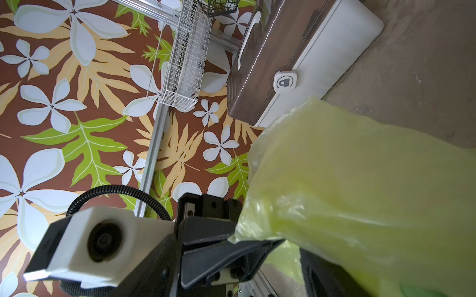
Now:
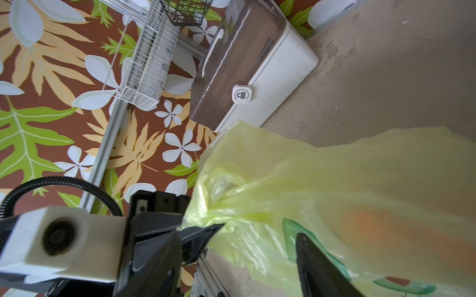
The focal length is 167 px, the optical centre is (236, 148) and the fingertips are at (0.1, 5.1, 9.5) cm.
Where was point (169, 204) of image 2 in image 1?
[217, 209]
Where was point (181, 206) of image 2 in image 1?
[230, 211]
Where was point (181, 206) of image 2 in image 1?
[230, 212]
